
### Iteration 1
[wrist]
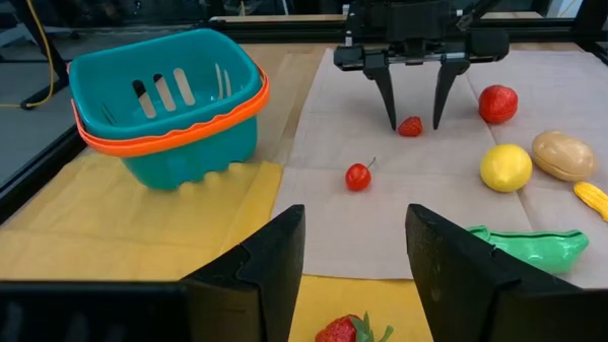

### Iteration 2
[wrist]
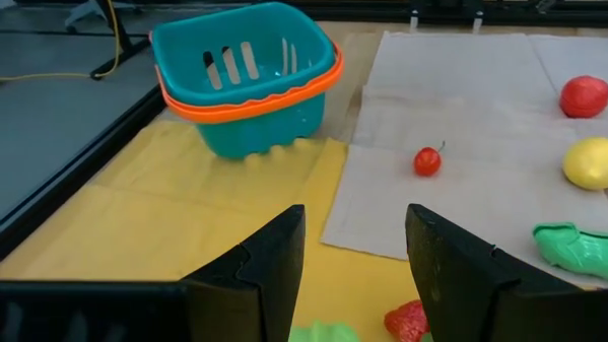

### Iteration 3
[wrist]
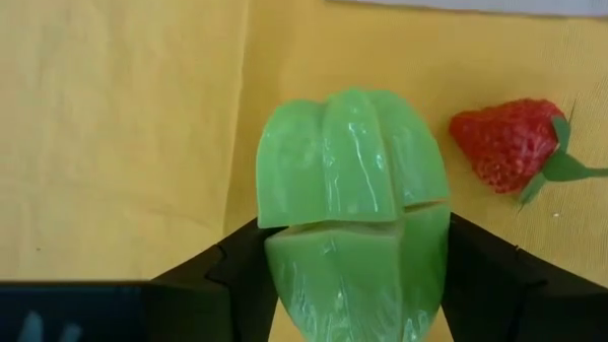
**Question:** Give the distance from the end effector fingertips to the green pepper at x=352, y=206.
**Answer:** Around 1.3 inches.

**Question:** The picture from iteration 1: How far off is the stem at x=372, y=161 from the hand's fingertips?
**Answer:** Around 9.6 inches.

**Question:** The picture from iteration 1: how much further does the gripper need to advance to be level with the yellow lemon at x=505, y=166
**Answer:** Around 6.9 inches.

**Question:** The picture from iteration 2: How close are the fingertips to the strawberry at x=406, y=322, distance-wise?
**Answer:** Around 4.5 inches.

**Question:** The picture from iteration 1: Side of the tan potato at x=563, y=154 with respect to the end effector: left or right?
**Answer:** Right.

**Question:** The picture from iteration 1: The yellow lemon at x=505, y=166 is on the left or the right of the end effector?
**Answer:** Right.

